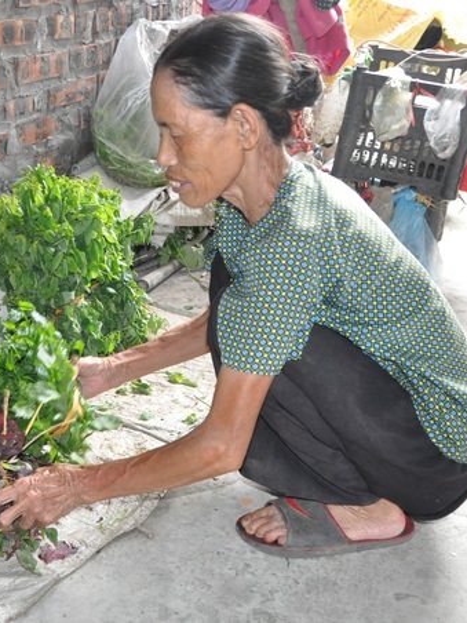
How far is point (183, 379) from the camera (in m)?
2.945
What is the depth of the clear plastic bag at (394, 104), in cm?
375.0
